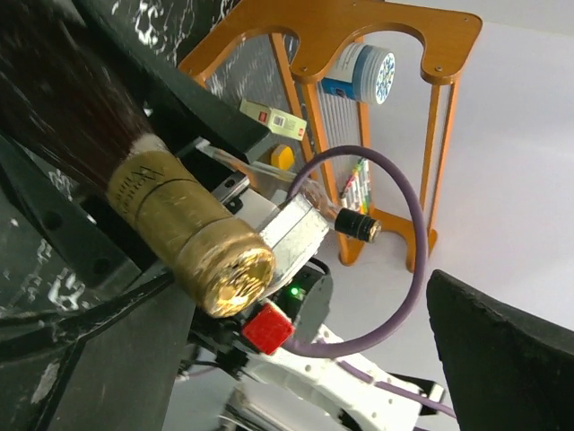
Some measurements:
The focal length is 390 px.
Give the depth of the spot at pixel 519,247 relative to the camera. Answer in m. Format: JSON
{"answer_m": 0.746}
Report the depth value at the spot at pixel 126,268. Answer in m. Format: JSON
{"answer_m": 0.184}
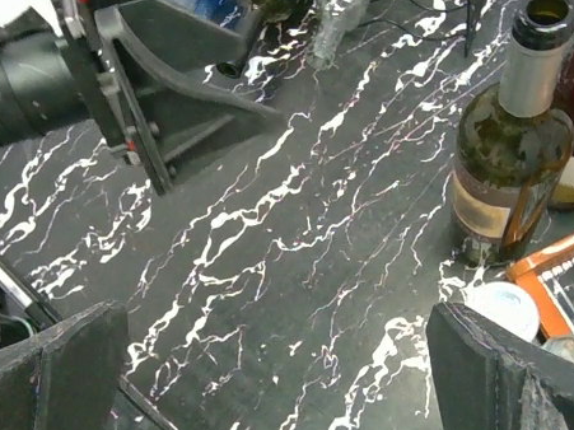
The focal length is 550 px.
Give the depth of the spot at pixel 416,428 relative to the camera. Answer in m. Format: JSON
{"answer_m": 0.465}
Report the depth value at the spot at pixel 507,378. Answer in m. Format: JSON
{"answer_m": 0.092}
